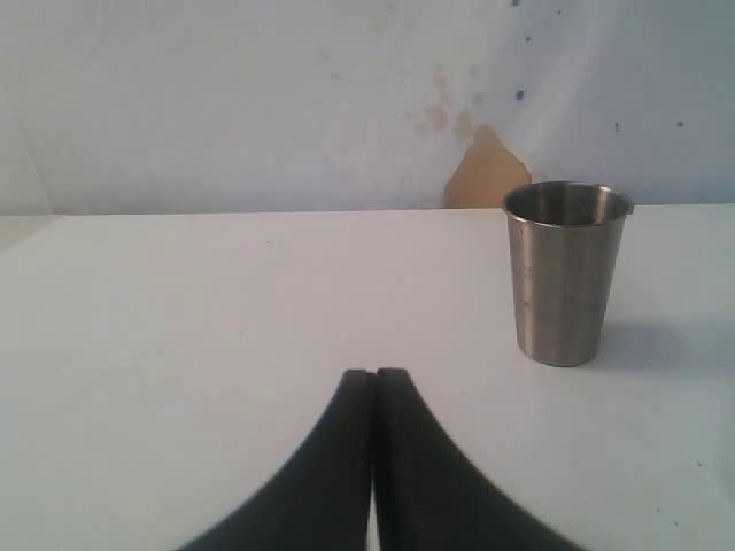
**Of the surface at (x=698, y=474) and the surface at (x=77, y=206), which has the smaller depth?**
the surface at (x=698, y=474)

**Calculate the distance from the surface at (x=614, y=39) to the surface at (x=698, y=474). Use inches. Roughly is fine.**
approximately 20 in

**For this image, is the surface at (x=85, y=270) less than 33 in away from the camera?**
yes

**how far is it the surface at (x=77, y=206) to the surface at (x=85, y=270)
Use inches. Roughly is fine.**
approximately 9 in

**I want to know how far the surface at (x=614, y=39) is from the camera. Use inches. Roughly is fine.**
approximately 26 in

